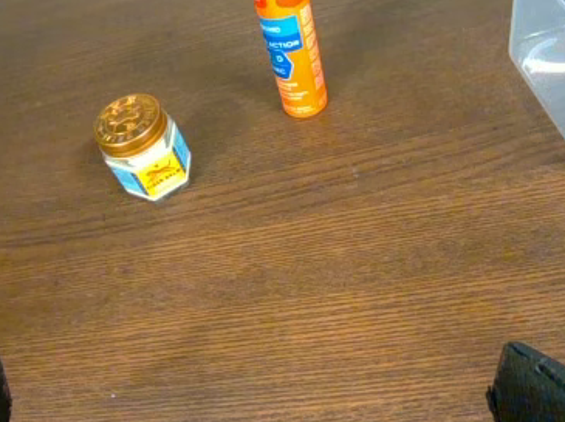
Query: Please work out how wide the small jar near (138, 135) is.
A) 4.3 cm
B) 7.4 cm
Result: A
Query: What depth would a depth sensor at the camera report for the orange tube near (279, 23)?
A) 25.7 cm
B) 38.7 cm
Result: A
